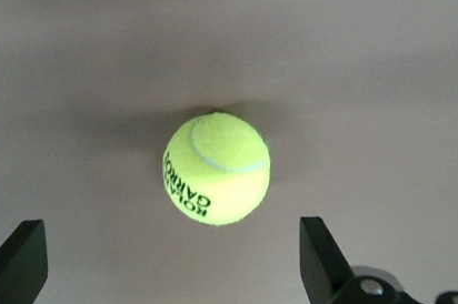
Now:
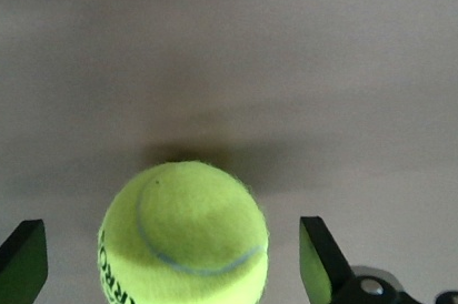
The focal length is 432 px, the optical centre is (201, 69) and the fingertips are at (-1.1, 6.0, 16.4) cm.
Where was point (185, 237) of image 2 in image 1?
[220, 151]
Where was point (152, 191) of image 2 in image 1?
[200, 126]
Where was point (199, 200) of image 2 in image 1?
[229, 132]
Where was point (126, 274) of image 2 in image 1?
[185, 172]
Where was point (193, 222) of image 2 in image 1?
[225, 144]
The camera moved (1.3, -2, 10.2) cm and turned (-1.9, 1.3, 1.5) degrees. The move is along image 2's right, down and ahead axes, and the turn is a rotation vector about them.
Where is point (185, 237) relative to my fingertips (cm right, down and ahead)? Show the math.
In image 1: (220, 151)
Lens distortion: small
Corrected for the turn = (220, 151) rotated by (1.9, -1.3, -1.5) degrees = (212, 136)
Disparity in y = 136 − 237 = -101 px
Pixels from centre = 136 − 69 = 67 px
Depth = (focal length × move down − pixels from centre × move ahead) / disparity = (432 × (-2) − 67 × 10.2) / (-101) = (-864 − 683.4) / (-101) = -1547.4 / (-101) = 15.3 cm
Right of the camera = (x − centre x) × depth / focal length = (185 − 201) × 15.3 / 432 = -0.6 cm
Down from the camera = (y − centre y) × depth / focal length = (237 − 69) × 15.3 / 432 = 6.0 cm
From the fingertips = (right, down, depth) − fingertips = (-0.6, 6.0, 15.3) − (-1.1, 6.0, 16.4) = (0.5, 0.0, -1.1) cm
Between the fingers? yes
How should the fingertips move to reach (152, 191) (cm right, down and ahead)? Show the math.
In image 1: (200, 126)
Lens distortion: small
Corrected for the turn = (200, 126) rotated by (1.9, -1.3, -1.5) degrees = (192, 112)
Disparity in y = 112 − 191 = -79 px
Pixels from centre = 112 − 69 = 43 px
Depth = (focal length × move down − pixels from centre × move ahead) / disparity = (432 × (-2) − 43 × 10.2) / (-79) = (-864 − 438.6) / (-79) = -1302.6 / (-79) = 16.5 cm
Right of the camera = (x − centre x) × depth / focal length = (152 − 201) × 16.5 / 432 = -1.9 cm
Down from the camera = (y − centre y) × depth / focal length = (191 − 69) × 16.5 / 432 = 4.7 cm
From the fingertips = (right, down, depth) − fingertips = (-1.9, 4.7, 16.5) − (-1.1, 6.0, 16.4) = (-0.8, -1.3, 0.1) cm
Between the fingers? maybe
